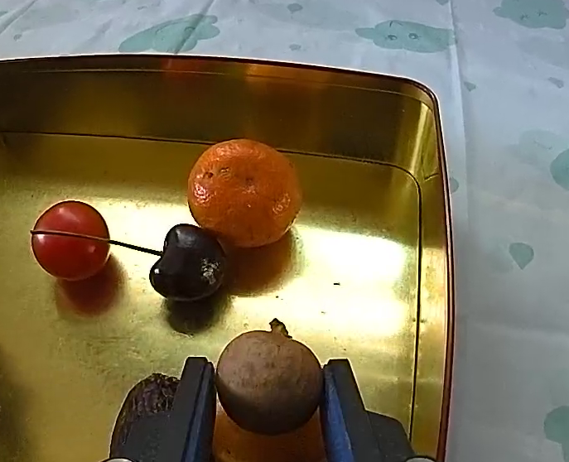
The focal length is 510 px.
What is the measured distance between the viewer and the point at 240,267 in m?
0.195

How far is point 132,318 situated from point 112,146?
0.100 m

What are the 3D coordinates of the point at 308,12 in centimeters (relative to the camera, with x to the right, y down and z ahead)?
(1.7, -15.0, 32.9)

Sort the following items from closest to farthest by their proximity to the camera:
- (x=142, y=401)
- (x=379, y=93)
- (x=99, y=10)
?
(x=142, y=401) → (x=379, y=93) → (x=99, y=10)

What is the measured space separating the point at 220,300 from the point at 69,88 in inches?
5.04

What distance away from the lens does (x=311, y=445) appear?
0.131 meters

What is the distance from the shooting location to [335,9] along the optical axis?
33.2 cm

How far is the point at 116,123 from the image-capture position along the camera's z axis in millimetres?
237

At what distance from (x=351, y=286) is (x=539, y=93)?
18.4 centimetres

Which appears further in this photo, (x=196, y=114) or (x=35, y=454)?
(x=196, y=114)

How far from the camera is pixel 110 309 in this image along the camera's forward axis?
184 millimetres

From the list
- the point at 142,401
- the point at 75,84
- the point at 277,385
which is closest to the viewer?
the point at 277,385

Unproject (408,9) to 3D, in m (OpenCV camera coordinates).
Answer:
(0.090, -0.158, 0.334)

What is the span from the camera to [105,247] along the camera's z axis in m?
0.183

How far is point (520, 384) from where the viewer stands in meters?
0.162

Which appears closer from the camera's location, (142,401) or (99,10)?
(142,401)

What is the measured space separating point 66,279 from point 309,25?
229 millimetres

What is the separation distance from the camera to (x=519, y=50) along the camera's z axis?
11.88 inches

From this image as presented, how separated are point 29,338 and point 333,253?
12.3cm

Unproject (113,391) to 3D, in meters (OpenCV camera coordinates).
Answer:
(-0.059, 0.055, 0.163)

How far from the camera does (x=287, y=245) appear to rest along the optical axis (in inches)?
7.94

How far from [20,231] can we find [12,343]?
2.27 inches

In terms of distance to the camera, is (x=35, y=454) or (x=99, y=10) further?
(x=99, y=10)
